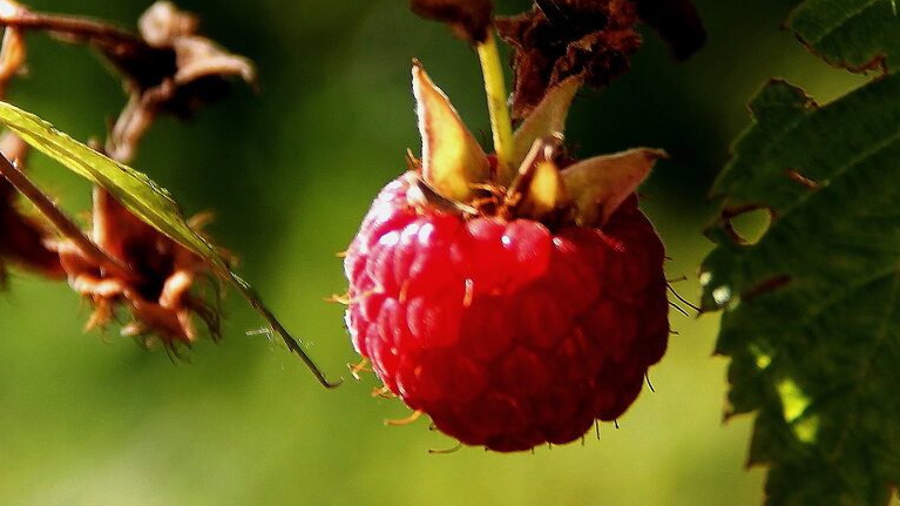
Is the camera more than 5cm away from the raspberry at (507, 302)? Yep
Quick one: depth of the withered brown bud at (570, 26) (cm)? 10.7cm
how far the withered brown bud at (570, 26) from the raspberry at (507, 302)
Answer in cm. 1.5cm
